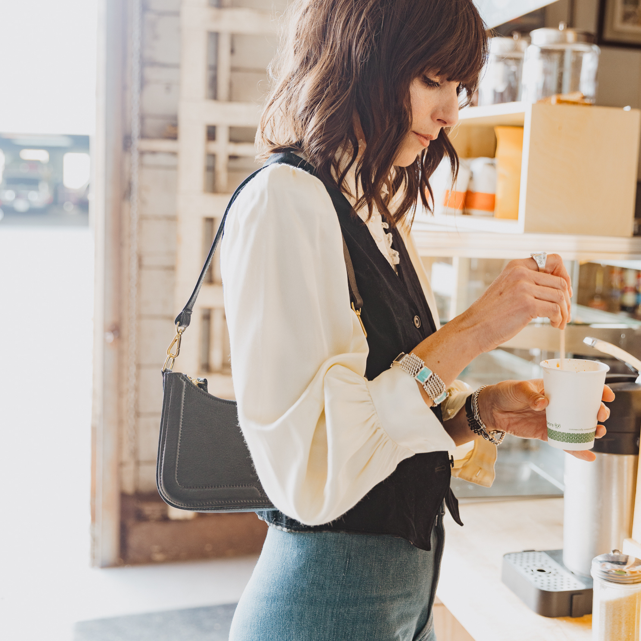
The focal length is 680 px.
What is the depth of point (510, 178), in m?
1.742
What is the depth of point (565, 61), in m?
1.791
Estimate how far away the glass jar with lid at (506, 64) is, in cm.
198.2
